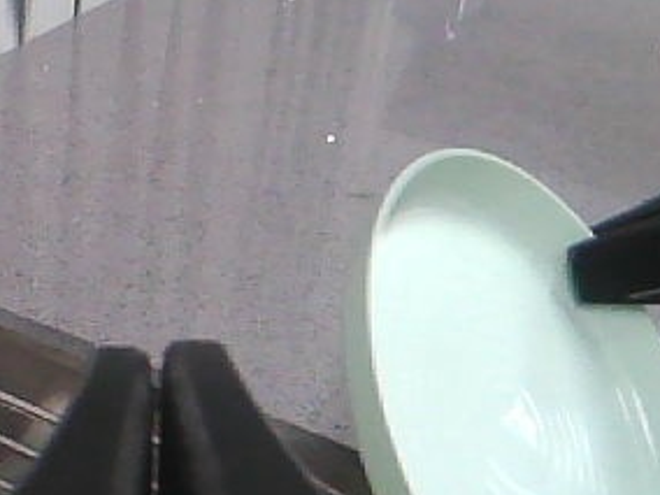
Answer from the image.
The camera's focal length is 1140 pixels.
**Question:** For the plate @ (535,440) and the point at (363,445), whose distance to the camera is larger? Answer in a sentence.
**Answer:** From the camera's viewpoint, the farther of the plate @ (535,440) and the point at (363,445) is the plate @ (535,440).

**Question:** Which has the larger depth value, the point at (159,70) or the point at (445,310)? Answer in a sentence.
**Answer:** Of the pair the point at (159,70) and the point at (445,310), the one farther out is the point at (159,70).

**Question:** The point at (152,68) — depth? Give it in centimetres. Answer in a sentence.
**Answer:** The range from the camera to the point at (152,68) is 105.6 cm.

